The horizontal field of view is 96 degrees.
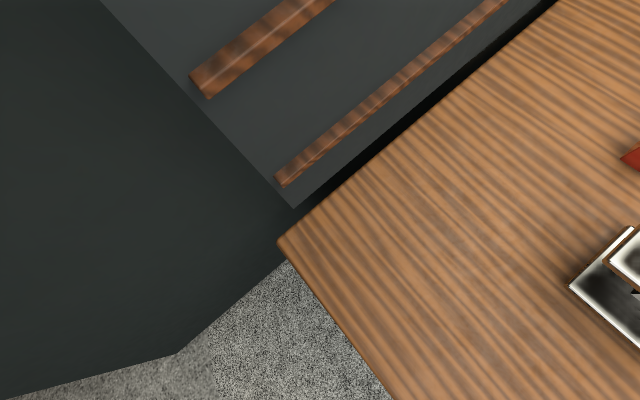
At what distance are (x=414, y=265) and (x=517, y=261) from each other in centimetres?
34.0

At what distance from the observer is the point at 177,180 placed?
3.038 feet

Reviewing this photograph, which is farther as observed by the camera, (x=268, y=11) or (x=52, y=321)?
(x=52, y=321)

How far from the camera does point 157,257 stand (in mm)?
1154

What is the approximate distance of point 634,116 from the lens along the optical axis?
1.072 m

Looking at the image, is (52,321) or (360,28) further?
(52,321)

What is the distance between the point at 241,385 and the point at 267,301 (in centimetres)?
57.8

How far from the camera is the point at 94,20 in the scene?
0.519m

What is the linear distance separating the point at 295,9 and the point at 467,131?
95.8 centimetres

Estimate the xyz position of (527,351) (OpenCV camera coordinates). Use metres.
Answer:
(0.649, 0.474, 0.904)

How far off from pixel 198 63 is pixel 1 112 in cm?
40.0

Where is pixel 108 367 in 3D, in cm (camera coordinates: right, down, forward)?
(-116.4, 92.2, 159.2)

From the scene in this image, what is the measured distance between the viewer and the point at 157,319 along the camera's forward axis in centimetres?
155.5

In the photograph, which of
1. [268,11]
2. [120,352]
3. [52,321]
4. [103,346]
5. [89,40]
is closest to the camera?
[268,11]

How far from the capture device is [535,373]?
883 millimetres

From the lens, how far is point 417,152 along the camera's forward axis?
1185 mm

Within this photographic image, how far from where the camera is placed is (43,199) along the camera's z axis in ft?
2.270

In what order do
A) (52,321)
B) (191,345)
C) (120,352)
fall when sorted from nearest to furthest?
(52,321) < (120,352) < (191,345)

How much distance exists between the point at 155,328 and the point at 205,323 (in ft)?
1.747

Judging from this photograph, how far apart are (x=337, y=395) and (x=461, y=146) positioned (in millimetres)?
1735

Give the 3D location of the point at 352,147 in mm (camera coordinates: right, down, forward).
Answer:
(116, -188, 1033)

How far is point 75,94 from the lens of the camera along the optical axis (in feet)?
1.906

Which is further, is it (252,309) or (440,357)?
(252,309)
